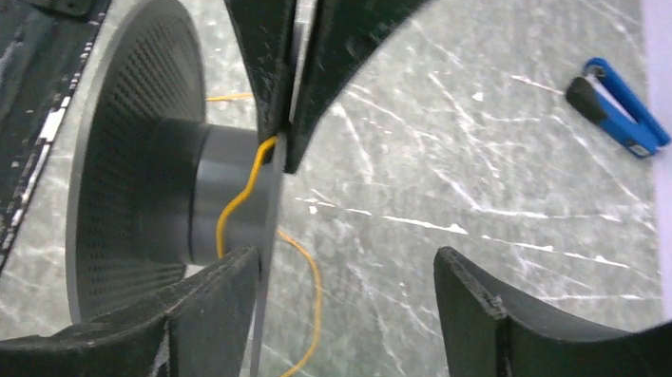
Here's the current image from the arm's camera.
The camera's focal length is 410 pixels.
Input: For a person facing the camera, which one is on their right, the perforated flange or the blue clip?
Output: the perforated flange
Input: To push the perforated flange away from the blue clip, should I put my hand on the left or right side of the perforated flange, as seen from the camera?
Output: right
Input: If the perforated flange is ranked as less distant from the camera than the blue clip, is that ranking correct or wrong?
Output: correct
